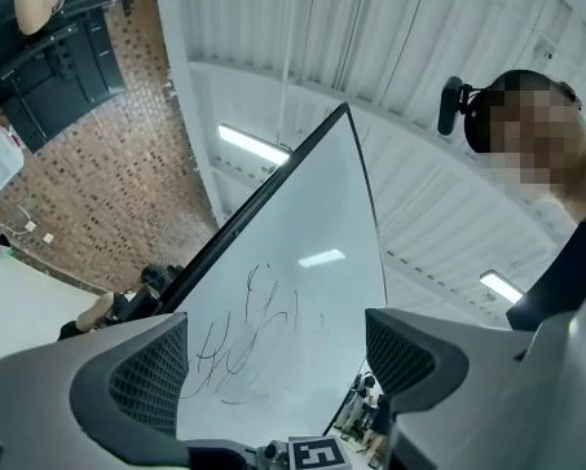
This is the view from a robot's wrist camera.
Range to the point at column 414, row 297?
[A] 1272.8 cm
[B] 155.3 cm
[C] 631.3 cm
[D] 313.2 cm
[D]
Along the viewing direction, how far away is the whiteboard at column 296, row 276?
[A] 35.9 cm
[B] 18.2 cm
[A]
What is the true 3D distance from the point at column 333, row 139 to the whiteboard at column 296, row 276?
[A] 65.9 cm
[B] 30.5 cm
[B]
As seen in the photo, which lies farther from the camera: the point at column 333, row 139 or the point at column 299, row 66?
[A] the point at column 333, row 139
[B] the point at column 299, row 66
[B]
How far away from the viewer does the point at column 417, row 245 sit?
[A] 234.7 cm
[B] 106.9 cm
[A]
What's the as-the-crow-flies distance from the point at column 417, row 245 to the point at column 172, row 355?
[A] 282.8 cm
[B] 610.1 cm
[A]
